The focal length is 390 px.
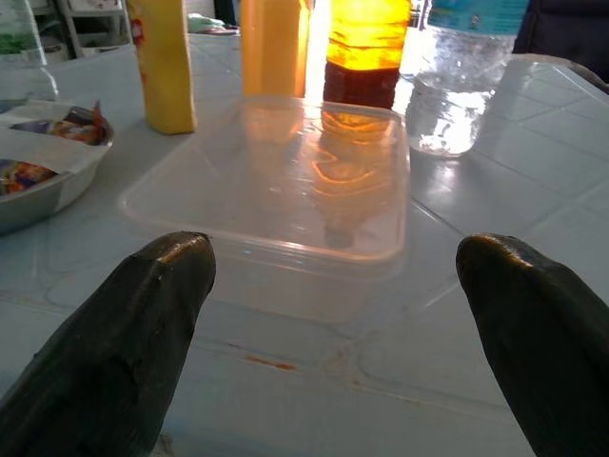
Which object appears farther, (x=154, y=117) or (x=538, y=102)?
(x=538, y=102)

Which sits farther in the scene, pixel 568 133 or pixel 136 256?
pixel 568 133

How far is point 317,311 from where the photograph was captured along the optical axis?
0.583 ft

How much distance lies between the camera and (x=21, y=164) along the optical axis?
209 mm

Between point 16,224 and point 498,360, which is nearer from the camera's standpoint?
point 498,360

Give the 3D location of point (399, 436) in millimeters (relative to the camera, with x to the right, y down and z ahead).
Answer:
(33, 74, 135)

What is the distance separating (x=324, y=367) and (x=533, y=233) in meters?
0.171

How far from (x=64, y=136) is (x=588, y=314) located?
0.279 metres

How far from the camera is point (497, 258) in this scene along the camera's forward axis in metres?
0.083

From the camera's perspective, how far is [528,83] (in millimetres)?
541

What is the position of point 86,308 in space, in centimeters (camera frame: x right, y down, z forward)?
(-3.6, 1.4, 6.3)

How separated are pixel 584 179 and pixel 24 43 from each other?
19.05 inches

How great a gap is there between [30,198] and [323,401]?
181mm

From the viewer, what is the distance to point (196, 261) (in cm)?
8.9

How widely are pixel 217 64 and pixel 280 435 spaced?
1.731 ft

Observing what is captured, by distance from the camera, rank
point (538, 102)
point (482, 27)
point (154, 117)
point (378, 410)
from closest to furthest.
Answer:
point (378, 410) < point (482, 27) < point (154, 117) < point (538, 102)

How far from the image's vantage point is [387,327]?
0.174 m

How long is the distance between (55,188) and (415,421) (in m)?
0.213

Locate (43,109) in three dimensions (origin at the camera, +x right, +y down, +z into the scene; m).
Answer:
(-0.187, -0.083, 0.276)

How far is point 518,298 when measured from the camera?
0.242 ft

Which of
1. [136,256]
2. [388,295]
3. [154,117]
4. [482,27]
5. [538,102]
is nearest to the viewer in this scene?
[136,256]

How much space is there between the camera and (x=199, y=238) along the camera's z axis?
0.311 feet

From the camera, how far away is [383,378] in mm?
154
